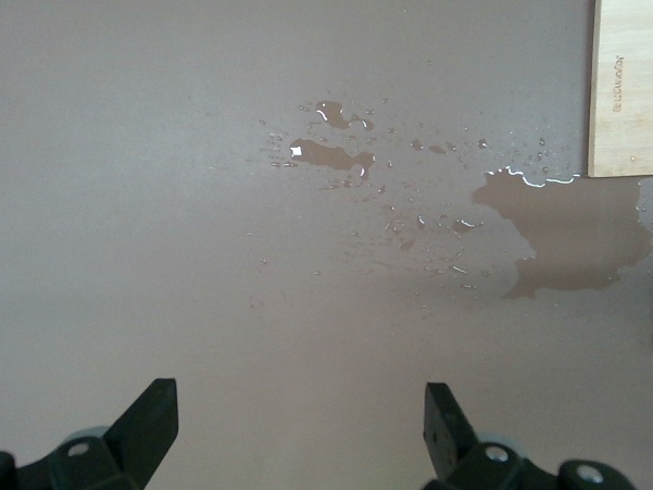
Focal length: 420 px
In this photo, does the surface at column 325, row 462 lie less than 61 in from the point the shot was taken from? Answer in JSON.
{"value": true}
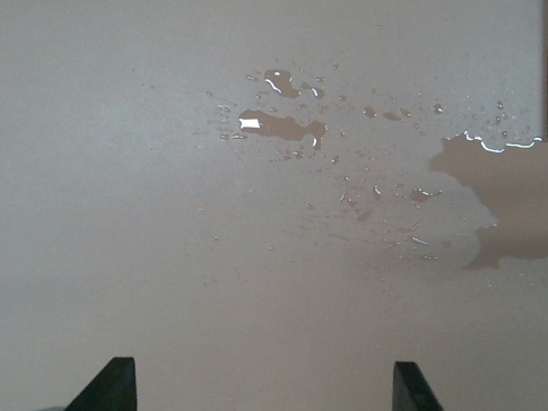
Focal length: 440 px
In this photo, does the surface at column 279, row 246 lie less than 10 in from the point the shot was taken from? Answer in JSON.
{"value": false}
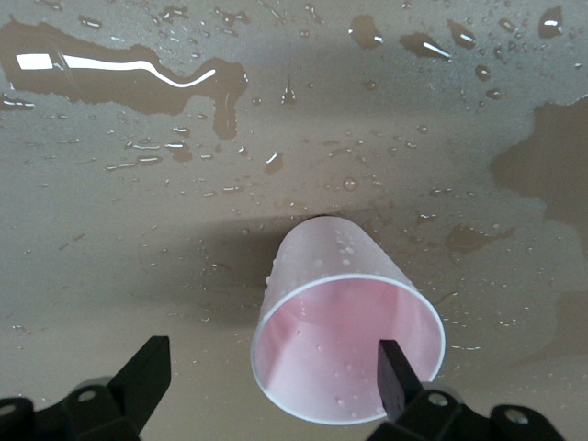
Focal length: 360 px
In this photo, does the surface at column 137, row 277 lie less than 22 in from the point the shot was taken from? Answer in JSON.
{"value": true}
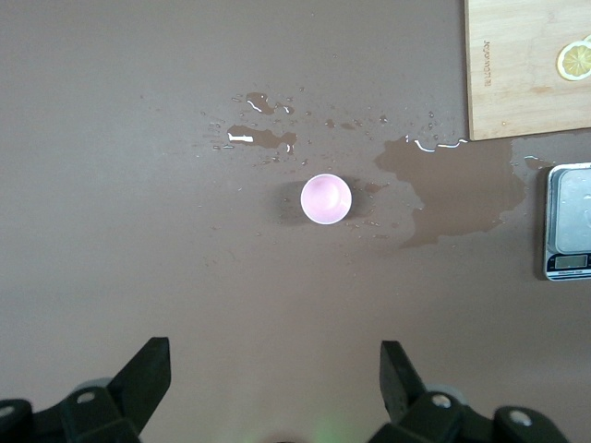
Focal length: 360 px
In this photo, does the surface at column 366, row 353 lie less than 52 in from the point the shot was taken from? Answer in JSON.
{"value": true}
